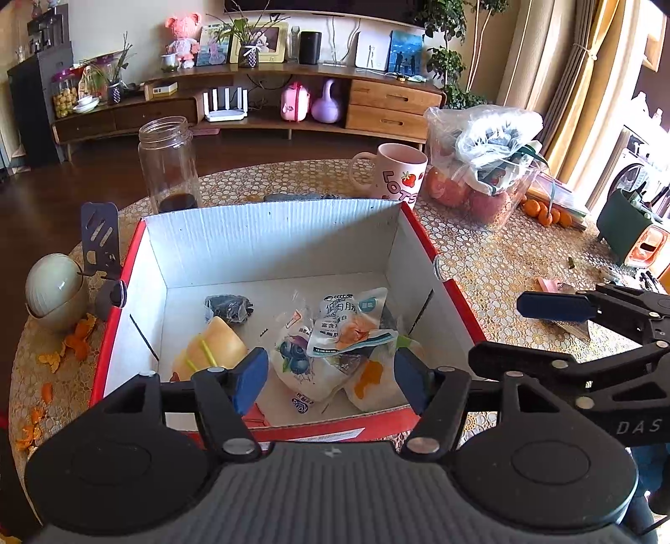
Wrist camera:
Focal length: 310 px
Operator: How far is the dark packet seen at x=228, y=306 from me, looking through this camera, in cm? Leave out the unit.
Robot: 29.1
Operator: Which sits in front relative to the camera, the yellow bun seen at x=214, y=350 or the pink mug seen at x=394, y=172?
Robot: yellow bun
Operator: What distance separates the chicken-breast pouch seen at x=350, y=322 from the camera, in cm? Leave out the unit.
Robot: 26.7
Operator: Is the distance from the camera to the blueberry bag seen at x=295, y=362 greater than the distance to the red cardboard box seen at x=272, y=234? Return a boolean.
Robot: False
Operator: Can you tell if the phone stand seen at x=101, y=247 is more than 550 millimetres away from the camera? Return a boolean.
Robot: False
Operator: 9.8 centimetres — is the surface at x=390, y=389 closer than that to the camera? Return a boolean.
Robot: False
